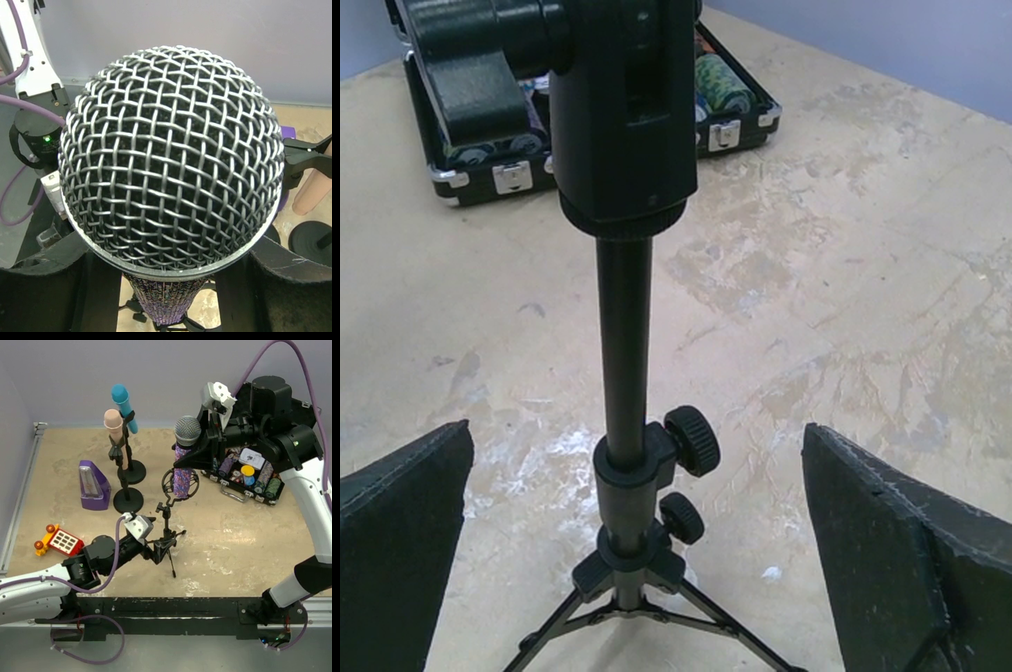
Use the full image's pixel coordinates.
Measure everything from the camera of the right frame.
* **camera depth of the stand pole at x=626, y=338:** 0.123 meters.
